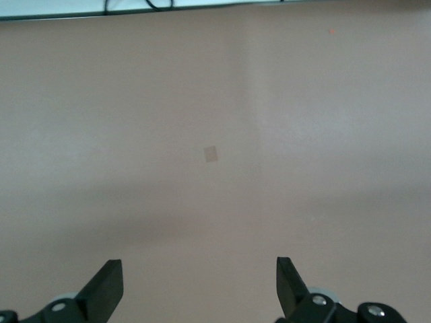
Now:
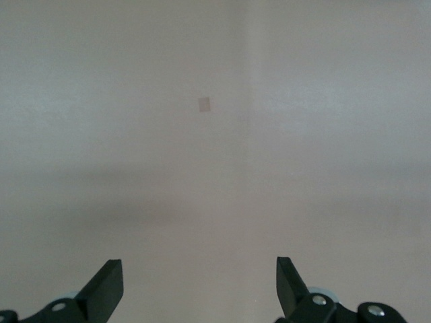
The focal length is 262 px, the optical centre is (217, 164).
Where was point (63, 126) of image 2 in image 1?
[61, 190]
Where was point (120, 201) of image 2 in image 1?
[127, 265]
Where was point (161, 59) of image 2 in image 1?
[160, 110]
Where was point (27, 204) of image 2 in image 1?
[24, 278]
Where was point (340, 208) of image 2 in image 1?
[368, 252]
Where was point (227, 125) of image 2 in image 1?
[237, 173]
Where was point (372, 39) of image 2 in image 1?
[382, 69]
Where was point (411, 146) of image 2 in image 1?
out of view
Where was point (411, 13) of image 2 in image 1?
[420, 40]
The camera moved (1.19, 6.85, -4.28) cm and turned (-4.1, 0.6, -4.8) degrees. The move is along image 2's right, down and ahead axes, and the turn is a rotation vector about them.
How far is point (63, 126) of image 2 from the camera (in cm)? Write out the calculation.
Match in image 1: (61, 190)
Lens distortion: small
Corrected for the turn = (61, 190) rotated by (4.1, -0.6, 4.8) degrees = (57, 158)
Parallax in y = 158 - 126 = 32 px
Pixels from centre = 158 - 164 = -6 px
Depth = (focal length * move down - pixels from centre * move ahead) / parallax = (262 * 6.85 - (-6) * (-4.28)) / 32 = (1794.7 - 25.68) / 32 = 1769.02 / 32 = 55.3 cm
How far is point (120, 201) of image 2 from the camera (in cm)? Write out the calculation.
Match in image 1: (127, 265)
Lens distortion: small
Corrected for the turn = (127, 265) rotated by (4.1, -0.6, 4.8) degrees = (119, 237)
Parallax in y = 237 - 201 = 36 px
Pixels from centre = 237 - 164 = 73 px
Depth = (focal length * move down - pixels from centre * move ahead) / parallax = (262 * 6.85 - 73 * (-4.28)) / 36 = (1794.7 - (-312.44)) / 36 = 2107.14 / 36 = 58.5 cm
